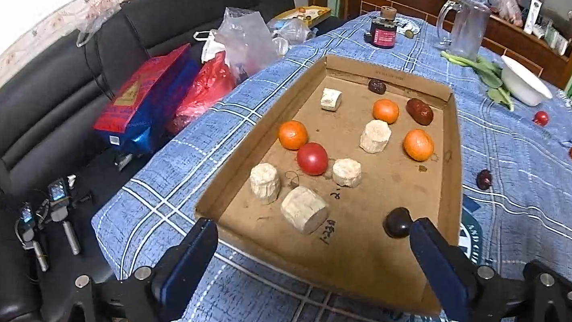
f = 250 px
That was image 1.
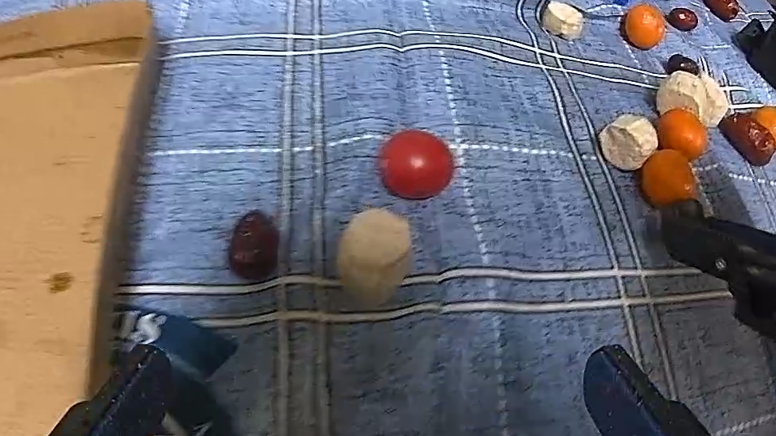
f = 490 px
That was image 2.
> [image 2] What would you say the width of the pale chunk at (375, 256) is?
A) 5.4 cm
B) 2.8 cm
B
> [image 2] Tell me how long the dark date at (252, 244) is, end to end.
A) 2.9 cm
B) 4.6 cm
A
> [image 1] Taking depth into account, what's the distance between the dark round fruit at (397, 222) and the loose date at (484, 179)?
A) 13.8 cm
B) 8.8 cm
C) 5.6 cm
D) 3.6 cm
A
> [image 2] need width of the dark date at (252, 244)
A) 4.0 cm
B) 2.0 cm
B
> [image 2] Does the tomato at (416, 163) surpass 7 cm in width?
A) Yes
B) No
B
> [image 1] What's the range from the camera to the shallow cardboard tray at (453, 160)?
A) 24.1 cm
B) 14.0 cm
A
